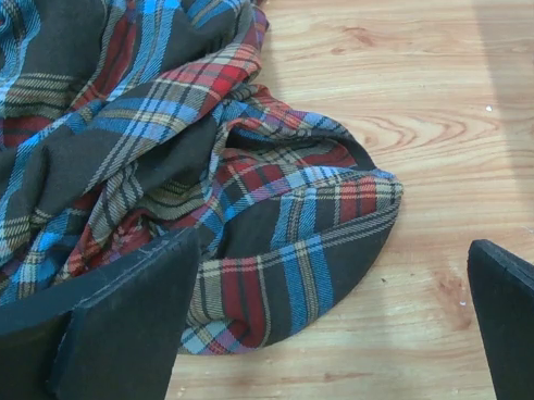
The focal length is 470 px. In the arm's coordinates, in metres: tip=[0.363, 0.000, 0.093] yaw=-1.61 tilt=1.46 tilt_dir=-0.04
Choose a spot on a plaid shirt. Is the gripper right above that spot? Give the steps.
Plaid shirt: pixel (75, 130)
Spot straight below the gripper: (347, 323)
Offset right in the picture ≈ -0.107 m
Offset up in the picture ≈ 0.058 m
Picture right, in the arm's axes = (cos(yaw), sin(yaw)) = (cos(-1.61), sin(-1.61)) = (-0.039, -0.999)
Picture up, in the arm's axes = (-sin(yaw), cos(yaw)) = (0.999, -0.039)
Move = offset right × picture right + offset up × picture up = -0.107 × (-0.039, -0.999) + 0.058 × (0.999, -0.039) = (0.062, 0.105) m
Goal = tip + move = (0.363, 0.000) + (0.062, 0.105) = (0.425, 0.105) m
Distance to move = √(0.062² + 0.105²) = 0.122 m
Lined up (within 0.02 m)? 0.122 ≥ 0.02, so no
